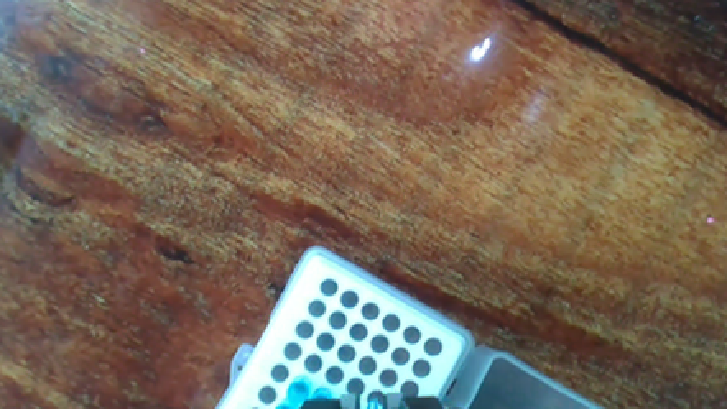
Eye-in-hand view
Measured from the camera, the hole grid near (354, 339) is 12.8 inches away.
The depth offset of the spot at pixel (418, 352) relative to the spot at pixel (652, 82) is -2.8 inches.
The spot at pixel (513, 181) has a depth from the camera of 15.3 inches.
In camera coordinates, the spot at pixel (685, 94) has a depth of 15.5 inches.
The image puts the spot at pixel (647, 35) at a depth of 15.7 inches.
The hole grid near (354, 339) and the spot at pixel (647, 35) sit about 9.0 inches from each other.
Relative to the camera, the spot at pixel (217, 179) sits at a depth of 15.4 inches.
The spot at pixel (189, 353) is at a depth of 15.0 inches.
